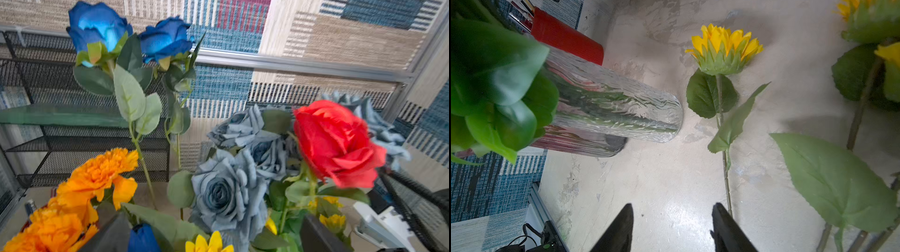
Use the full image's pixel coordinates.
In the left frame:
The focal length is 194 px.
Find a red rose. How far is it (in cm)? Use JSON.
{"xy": [336, 143], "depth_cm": 15.9}
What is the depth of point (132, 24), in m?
0.439
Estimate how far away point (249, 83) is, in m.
0.581
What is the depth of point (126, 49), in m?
0.194
